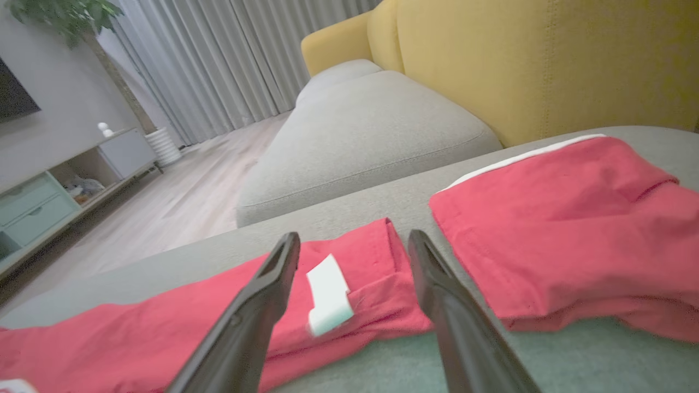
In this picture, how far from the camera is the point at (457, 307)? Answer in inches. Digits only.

2.8

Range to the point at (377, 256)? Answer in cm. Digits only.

19.5

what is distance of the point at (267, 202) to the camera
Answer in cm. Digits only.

52.8

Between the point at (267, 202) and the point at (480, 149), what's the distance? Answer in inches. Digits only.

16.2

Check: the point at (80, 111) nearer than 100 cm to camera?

no

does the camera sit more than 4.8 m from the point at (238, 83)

no

